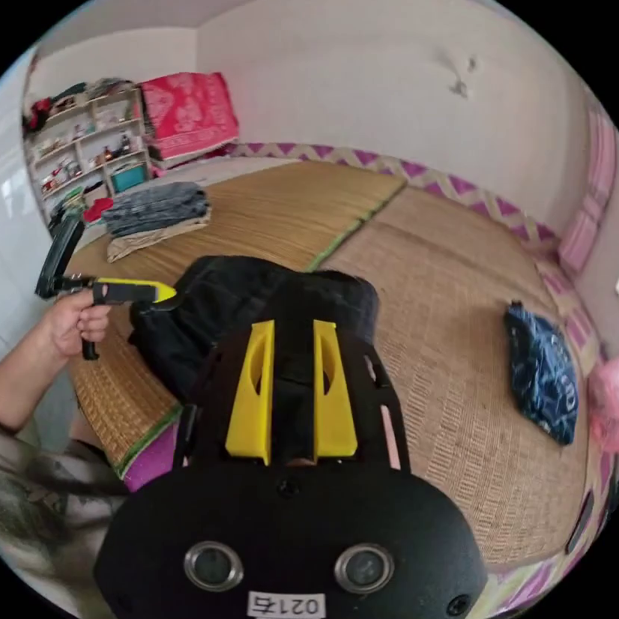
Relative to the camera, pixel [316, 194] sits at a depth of 121.4 cm.
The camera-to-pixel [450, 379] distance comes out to 40.4 cm.
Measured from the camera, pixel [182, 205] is 78.3 cm away.
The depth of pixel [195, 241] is 75.0 cm.
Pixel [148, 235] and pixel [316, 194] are 94.9 cm apart.
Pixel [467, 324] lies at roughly 53.1 cm from the camera.
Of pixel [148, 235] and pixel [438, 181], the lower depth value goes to pixel [148, 235].
